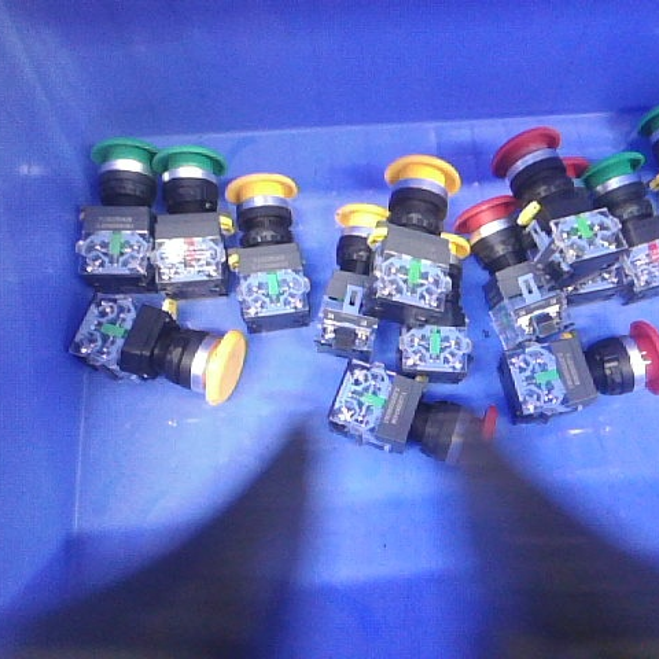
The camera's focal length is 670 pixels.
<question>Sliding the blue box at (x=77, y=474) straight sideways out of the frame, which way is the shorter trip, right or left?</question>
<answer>left</answer>
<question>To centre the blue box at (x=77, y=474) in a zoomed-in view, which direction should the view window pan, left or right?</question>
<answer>left</answer>
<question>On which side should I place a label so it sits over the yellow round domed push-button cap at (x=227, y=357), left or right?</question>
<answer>left</answer>
